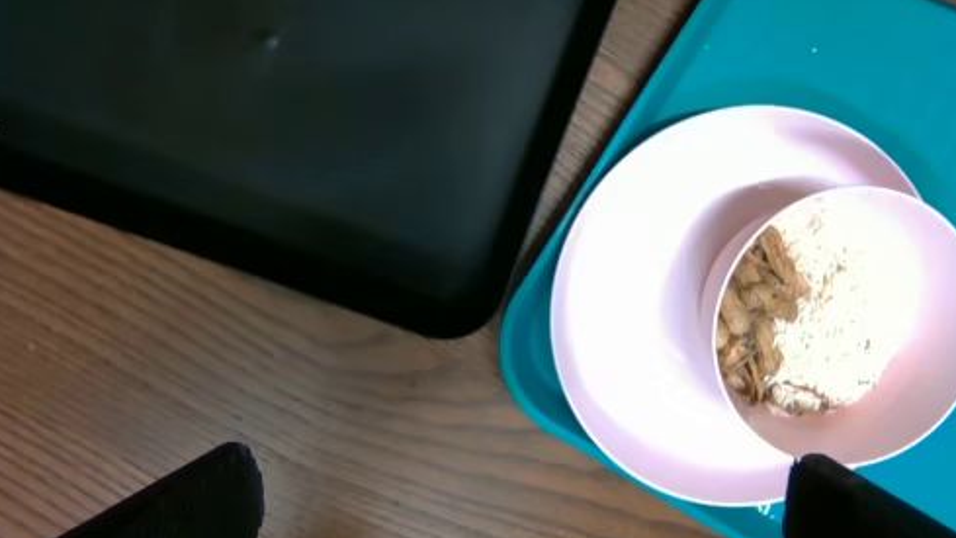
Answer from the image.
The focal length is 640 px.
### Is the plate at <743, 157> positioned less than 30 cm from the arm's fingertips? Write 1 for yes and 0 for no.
1

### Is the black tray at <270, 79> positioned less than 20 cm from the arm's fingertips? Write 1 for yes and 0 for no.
0

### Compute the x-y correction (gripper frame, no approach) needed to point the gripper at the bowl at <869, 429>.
right: 15.8 cm, then down: 12.7 cm

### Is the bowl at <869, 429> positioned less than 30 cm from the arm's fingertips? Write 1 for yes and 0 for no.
1

